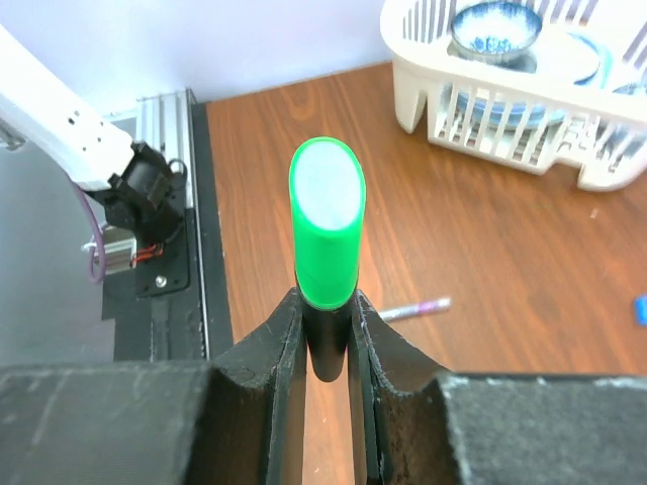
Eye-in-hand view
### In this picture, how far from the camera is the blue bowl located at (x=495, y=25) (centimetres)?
Depth: 57.8 cm.

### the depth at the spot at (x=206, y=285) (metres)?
Somewhere near 0.523 m.

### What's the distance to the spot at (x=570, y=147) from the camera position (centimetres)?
I'd say 49.0 cm.

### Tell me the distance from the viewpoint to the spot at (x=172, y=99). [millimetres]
It's 701 mm away.

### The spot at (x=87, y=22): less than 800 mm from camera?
Yes

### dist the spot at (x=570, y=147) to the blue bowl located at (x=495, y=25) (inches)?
8.9 in

